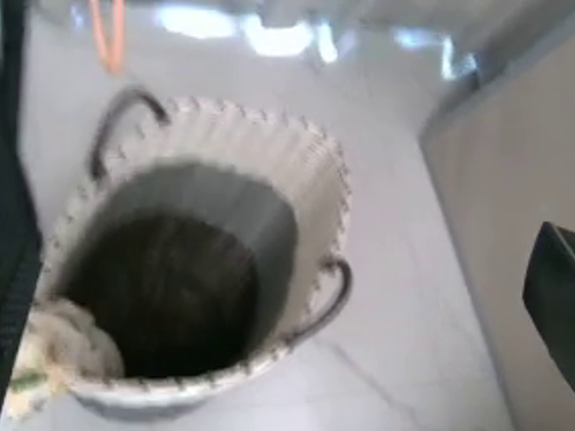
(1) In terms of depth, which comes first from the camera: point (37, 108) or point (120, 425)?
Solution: point (120, 425)
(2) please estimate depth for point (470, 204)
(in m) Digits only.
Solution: 1.54
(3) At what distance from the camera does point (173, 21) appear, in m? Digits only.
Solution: 1.50
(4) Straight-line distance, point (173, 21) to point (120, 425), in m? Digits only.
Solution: 0.90
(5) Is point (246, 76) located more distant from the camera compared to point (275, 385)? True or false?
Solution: True
